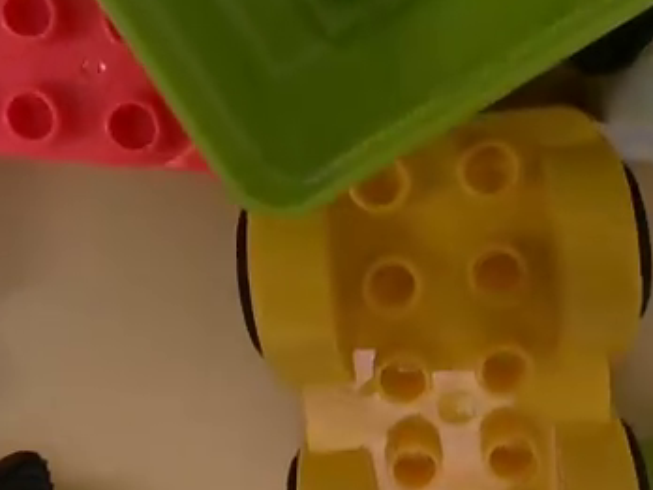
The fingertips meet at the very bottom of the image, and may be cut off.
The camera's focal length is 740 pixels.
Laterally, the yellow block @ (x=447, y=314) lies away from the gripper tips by 0.6 centimetres right.
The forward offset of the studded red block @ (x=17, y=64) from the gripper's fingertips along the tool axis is 4.7 centimetres.
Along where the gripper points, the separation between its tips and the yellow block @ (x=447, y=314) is 2.5 centimetres.
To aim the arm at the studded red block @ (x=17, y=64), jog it 6.3 centimetres left and 4.4 centimetres up.
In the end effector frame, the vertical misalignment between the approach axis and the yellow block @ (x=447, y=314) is 1.1 centimetres up.
